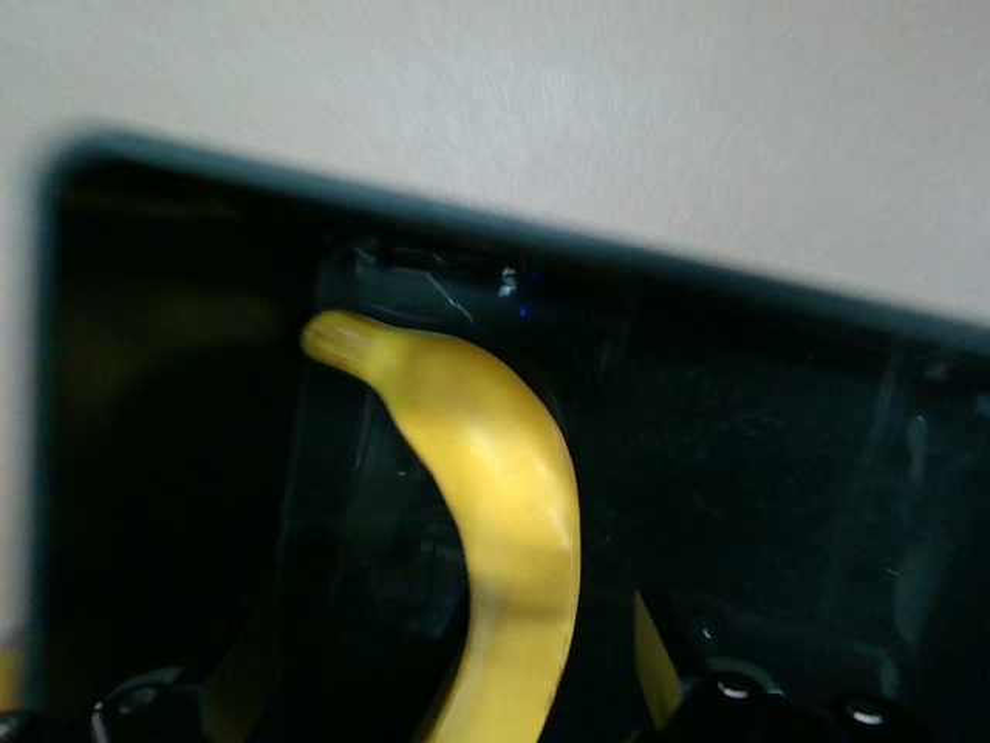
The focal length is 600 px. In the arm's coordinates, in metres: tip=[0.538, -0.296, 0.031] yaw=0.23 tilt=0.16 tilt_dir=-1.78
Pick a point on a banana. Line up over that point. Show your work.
Banana: pixel (495, 511)
Going straight down, the gripper lands at: (466, 586)
Gap right in the image ≈ 0.010 m
Gap up in the image ≈ 0.023 m
Image right, in the arm's axes = (cos(yaw), sin(yaw)) = (cos(0.23), sin(0.23)) = (0.974, 0.228)
Image up, in the arm's axes = (-sin(yaw), cos(yaw)) = (-0.228, 0.974)
Move = gap right × image right + gap up × image up = 0.010 × (0.974, 0.228) + 0.023 × (-0.228, 0.974) = (0.004, 0.025) m
Target = tip + move = (0.538, -0.296) + (0.004, 0.025) = (0.542, -0.271) m
Distance to move = √(0.004² + 0.025²) = 0.025 m
Already lined up (within 0.02 m)? 0.025 ≥ 0.02, so no
